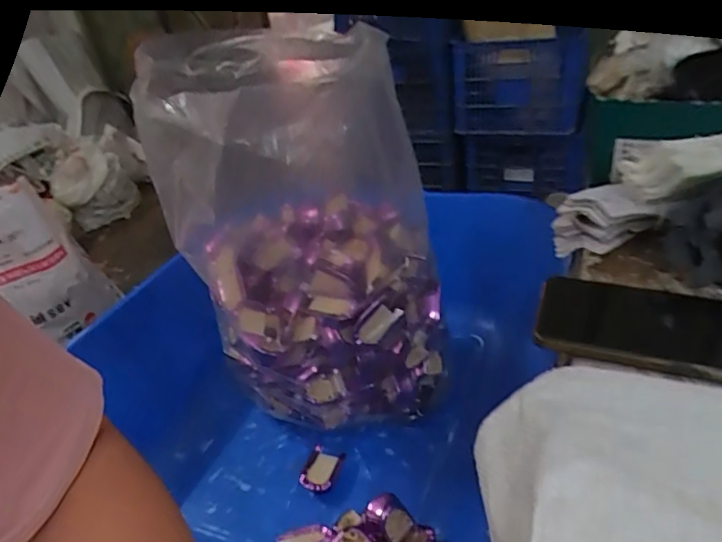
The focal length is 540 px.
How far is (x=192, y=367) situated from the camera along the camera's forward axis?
711 mm

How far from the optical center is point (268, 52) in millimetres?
561

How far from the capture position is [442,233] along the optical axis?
2.852 feet

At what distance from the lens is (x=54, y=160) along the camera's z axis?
2.325m

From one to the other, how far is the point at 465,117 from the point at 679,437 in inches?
66.96

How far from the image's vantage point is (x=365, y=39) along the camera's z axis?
0.371 meters

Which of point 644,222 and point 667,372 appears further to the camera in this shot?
point 644,222

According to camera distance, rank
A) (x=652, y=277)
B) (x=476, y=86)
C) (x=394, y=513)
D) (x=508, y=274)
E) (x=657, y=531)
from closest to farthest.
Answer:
(x=657, y=531) < (x=652, y=277) < (x=394, y=513) < (x=508, y=274) < (x=476, y=86)

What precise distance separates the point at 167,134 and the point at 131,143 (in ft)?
7.000

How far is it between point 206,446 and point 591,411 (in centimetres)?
49.4

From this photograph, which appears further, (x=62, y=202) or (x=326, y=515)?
(x=62, y=202)

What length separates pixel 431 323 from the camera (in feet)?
1.946

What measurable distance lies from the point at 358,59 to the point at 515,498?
30.7 cm

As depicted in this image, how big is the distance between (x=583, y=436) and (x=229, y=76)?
0.471 m

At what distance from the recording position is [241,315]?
1.847ft

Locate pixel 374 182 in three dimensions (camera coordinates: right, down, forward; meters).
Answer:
(0.014, -0.090, 0.545)

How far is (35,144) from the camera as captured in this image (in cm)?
247.2

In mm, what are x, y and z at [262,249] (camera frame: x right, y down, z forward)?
(-117, -26, 638)

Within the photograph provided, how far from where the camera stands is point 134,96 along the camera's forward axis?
0.496 m

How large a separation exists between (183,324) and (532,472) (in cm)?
52.6

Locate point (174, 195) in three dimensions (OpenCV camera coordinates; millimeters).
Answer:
(-175, -71, 507)

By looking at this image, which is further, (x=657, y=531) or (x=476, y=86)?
(x=476, y=86)

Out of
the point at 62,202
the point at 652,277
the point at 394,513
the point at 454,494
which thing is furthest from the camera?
the point at 62,202
